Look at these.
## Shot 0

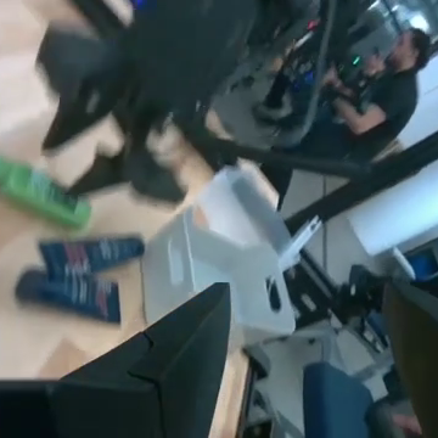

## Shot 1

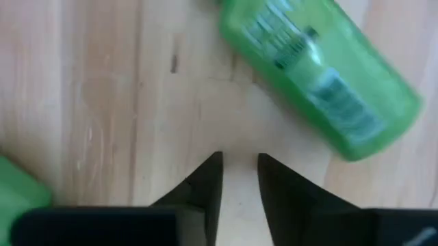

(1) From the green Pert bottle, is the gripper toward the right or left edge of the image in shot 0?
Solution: Right
